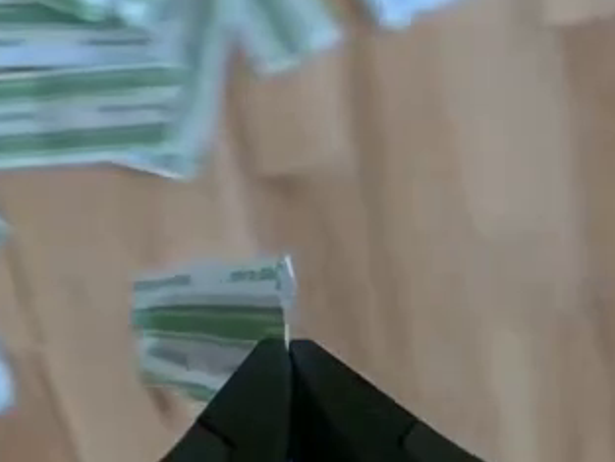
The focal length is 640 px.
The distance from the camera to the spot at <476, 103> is 26 centimetres.
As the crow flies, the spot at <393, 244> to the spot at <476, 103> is 6 centimetres.
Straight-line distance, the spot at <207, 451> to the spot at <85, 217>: 18 centimetres.
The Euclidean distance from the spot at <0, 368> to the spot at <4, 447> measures 3 centimetres.
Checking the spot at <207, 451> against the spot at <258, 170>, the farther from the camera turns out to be the spot at <258, 170>.
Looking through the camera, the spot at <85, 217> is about 23 centimetres away.
